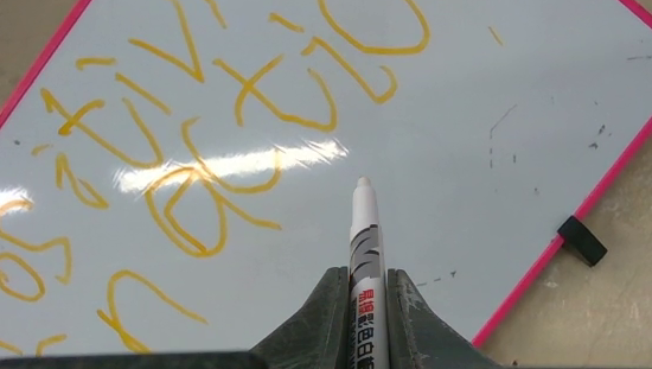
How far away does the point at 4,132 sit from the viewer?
0.31 metres

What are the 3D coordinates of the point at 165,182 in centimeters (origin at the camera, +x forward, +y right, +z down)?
(30.1, -9.0, -0.1)

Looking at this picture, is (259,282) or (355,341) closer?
(355,341)

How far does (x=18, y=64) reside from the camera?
26.28 inches

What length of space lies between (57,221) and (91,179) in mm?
32

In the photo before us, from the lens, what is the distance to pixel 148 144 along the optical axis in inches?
11.82

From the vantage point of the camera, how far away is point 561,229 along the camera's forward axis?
0.28m

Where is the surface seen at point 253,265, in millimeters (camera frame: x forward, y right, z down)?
(301, -41, 46)

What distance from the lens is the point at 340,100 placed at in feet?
0.95

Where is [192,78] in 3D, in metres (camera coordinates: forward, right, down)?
(0.295, -0.073, -0.059)

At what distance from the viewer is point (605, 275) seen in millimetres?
298

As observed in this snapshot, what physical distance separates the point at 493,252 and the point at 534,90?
0.311ft

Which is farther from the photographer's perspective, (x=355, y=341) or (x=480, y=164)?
(x=480, y=164)

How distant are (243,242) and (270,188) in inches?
1.39

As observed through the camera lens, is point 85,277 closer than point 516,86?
No

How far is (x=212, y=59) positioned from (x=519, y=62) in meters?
0.17

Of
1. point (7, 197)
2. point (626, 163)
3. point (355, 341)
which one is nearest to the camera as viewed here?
point (355, 341)

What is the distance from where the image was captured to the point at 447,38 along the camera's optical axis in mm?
283

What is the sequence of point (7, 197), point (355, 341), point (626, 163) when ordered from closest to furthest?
1. point (355, 341)
2. point (626, 163)
3. point (7, 197)

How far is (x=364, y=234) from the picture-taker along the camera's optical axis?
0.496 ft

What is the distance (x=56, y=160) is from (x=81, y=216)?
34 mm

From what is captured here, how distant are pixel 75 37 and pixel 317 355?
274 mm

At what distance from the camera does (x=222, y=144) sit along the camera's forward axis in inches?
11.69
